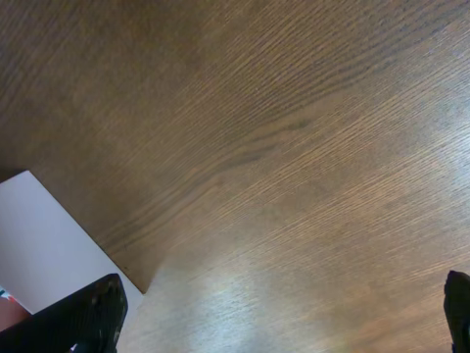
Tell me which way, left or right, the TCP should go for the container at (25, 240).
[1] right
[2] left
[2] left
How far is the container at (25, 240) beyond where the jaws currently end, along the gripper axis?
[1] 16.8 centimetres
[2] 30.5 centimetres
[1] 16.8 centimetres
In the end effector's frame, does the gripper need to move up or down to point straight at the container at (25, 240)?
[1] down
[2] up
[1] down
